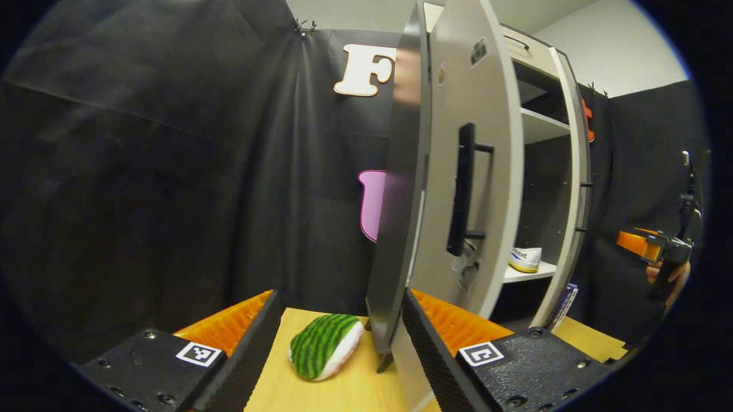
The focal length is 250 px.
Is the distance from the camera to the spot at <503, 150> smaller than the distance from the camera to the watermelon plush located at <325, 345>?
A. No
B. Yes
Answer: B
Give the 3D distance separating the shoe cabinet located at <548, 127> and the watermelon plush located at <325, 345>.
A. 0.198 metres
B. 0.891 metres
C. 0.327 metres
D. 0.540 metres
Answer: B
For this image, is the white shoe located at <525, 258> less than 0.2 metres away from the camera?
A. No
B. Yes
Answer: A
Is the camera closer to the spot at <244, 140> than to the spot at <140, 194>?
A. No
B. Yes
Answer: A
